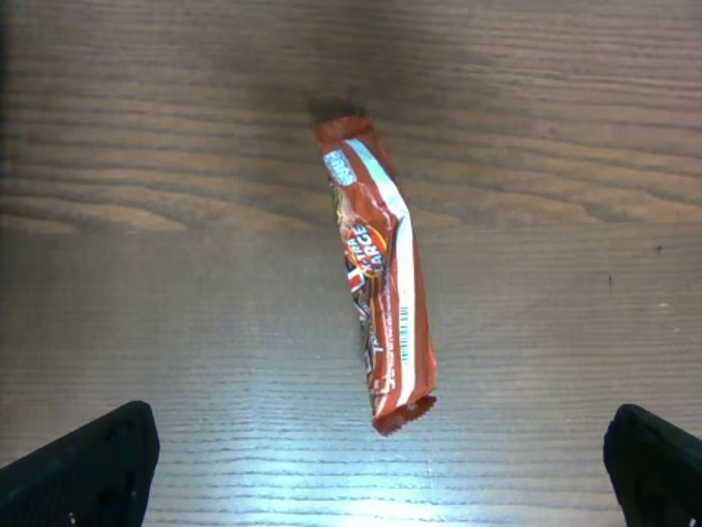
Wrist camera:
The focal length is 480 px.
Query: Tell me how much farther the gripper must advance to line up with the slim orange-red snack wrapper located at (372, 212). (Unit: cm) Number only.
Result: 17.1
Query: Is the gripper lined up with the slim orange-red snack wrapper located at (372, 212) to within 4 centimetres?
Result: yes
